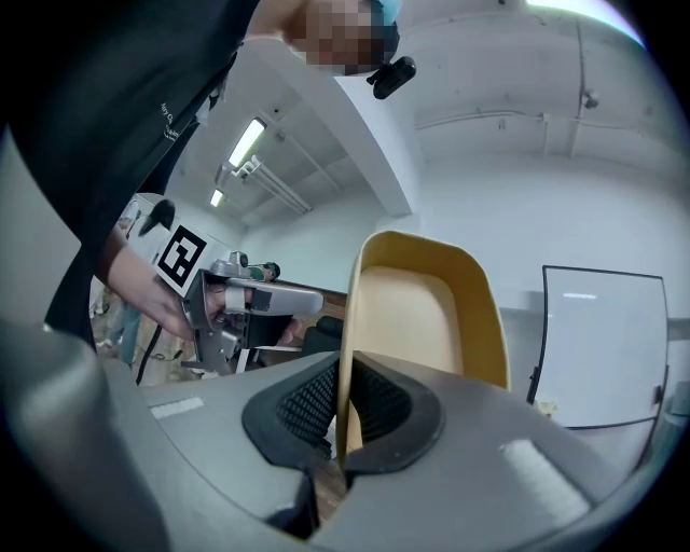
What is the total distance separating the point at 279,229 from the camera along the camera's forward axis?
352.5 cm

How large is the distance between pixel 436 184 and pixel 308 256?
1.862 meters

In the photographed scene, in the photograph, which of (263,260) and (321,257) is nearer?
(321,257)

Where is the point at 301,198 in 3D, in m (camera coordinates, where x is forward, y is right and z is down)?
(2.818, -0.833, -1.342)

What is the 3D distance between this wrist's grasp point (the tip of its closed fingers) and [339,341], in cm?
152.6

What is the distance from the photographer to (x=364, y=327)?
5.71 inches

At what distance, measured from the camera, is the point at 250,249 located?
437.8 cm

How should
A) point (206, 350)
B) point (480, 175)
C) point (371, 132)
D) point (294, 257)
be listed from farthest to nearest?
point (294, 257), point (480, 175), point (371, 132), point (206, 350)

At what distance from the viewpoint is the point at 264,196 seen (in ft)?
11.010

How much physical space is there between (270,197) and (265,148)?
4.846 feet

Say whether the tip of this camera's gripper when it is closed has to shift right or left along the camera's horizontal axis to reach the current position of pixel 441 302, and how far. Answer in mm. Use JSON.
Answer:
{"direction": "right", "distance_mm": 110}

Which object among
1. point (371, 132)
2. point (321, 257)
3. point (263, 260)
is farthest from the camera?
point (263, 260)

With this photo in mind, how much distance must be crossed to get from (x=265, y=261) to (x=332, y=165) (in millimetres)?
2304

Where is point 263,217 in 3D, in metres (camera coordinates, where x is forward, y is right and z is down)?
(4.256, -2.374, -1.549)

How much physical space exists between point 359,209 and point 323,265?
892 millimetres

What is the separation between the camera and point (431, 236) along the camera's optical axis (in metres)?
1.286

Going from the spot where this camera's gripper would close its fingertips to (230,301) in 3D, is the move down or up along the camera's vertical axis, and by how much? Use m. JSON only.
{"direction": "up", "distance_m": 0.024}

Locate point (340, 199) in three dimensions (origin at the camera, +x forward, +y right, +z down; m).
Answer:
(2.522, -0.098, -1.160)

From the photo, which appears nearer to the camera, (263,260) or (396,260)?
(396,260)

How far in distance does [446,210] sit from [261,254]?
3.709 meters

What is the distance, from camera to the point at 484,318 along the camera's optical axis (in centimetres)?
13.7

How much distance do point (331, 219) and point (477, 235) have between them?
1912mm

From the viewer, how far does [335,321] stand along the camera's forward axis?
1.591m

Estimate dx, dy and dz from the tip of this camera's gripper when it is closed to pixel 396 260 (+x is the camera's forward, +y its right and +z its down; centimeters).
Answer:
(6.2, 6.0, -6.4)

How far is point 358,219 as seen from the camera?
202.9cm

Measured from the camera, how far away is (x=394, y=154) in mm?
975

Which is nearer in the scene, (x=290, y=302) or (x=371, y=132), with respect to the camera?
(x=290, y=302)
